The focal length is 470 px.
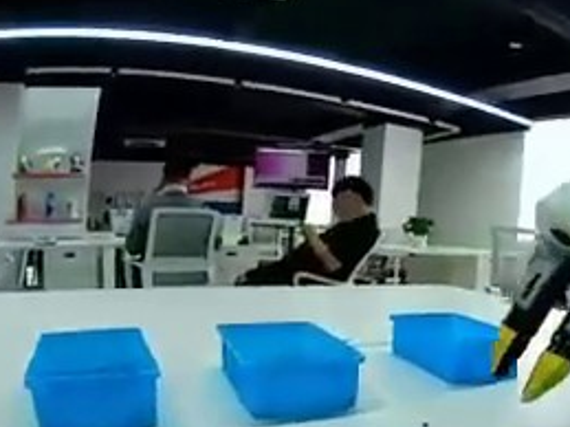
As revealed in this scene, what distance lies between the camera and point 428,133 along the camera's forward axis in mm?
5089

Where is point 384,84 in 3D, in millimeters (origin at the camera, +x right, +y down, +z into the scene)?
(960, -1344, 4580)

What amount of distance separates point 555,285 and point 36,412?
44.9 centimetres

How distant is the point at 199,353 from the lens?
1.967ft

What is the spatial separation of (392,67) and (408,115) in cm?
84.0

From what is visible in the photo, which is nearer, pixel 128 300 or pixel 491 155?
pixel 128 300

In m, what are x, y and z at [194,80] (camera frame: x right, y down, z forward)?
(-1.002, -1.426, 4.775)

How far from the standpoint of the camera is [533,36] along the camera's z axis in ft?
9.763

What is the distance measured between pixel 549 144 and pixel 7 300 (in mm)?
4785

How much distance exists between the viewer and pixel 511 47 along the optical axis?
3249 mm

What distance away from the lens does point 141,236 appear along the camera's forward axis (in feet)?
9.061

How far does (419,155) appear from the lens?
5048 mm

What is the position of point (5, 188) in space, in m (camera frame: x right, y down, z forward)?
(-2.971, -0.391, 4.251)

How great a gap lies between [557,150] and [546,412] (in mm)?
4581

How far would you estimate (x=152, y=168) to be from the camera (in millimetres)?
5057

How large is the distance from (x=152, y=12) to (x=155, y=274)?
2.035 metres

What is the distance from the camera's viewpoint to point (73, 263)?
2983 millimetres

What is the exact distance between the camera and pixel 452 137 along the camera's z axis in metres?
5.033

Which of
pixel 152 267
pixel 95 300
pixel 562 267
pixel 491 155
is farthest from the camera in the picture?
pixel 491 155

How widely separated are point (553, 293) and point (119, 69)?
4.918m

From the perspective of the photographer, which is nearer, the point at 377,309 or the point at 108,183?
the point at 377,309

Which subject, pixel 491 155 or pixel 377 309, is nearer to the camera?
pixel 377 309

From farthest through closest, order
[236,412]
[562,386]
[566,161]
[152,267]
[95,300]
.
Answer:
[566,161], [152,267], [95,300], [562,386], [236,412]
